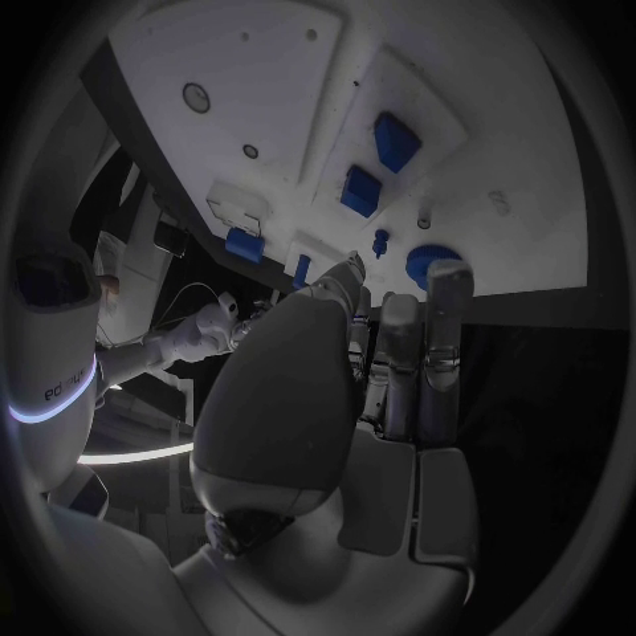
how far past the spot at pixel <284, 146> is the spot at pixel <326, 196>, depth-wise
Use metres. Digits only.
0.034

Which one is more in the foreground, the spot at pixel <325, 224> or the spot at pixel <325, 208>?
spot at pixel <325, 208>

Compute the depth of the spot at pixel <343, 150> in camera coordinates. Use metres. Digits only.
0.087

